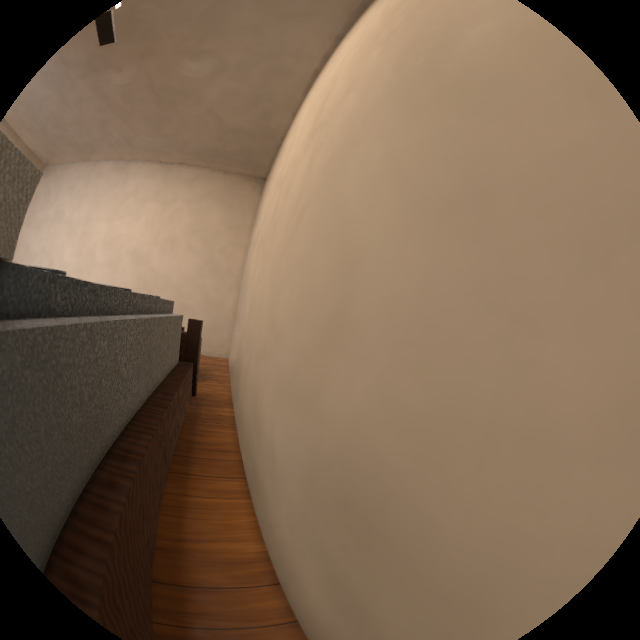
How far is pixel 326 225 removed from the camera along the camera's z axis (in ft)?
1.16

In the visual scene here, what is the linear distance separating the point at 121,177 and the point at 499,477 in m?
4.78

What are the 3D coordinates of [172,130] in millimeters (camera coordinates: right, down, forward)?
(-2020, -2595, 1844)

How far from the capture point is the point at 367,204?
24.3 cm

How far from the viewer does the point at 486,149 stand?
97 mm

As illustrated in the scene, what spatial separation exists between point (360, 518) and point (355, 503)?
1.7 cm

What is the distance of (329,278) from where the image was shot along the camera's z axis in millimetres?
310

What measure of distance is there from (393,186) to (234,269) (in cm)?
334.8

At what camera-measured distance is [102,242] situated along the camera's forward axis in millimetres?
2238

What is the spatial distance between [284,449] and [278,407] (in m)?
0.09

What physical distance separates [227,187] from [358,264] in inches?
150.78

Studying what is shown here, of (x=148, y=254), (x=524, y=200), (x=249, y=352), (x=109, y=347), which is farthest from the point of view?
(x=148, y=254)

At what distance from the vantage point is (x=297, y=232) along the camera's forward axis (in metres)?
0.52

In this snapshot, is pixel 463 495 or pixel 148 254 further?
pixel 148 254

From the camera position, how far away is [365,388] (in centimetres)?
20.0

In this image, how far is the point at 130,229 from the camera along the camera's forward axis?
244.5 cm

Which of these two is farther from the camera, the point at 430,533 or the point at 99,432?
the point at 99,432

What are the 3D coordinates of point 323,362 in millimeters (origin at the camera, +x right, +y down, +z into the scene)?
(4, 54, 287)

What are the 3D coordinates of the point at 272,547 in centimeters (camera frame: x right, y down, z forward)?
(-12.5, 60.0, 37.1)

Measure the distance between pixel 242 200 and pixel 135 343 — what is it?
132.74 inches

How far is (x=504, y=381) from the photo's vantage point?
0.09 m

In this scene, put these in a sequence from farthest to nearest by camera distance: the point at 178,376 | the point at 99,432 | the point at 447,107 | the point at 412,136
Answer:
the point at 178,376
the point at 99,432
the point at 412,136
the point at 447,107

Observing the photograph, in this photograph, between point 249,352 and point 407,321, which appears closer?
point 407,321
